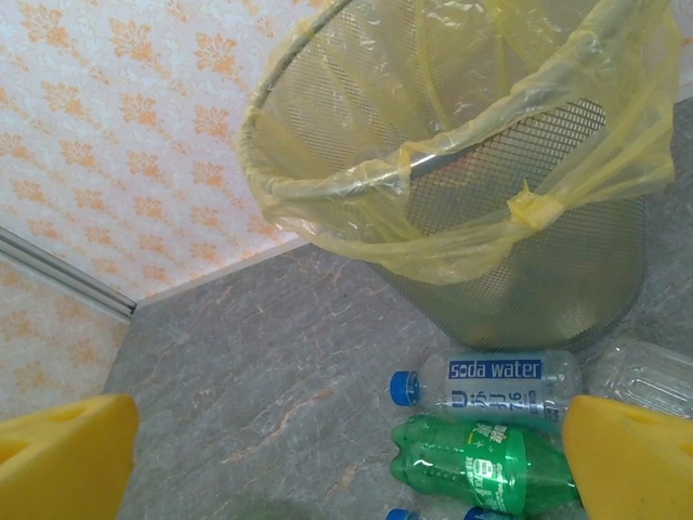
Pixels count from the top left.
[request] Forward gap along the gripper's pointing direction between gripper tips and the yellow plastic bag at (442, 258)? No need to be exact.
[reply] 12 centimetres
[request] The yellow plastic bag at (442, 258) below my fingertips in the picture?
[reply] no
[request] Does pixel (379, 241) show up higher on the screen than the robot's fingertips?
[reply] yes
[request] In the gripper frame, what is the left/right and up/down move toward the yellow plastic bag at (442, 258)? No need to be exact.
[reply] right 5 centimetres and down 2 centimetres
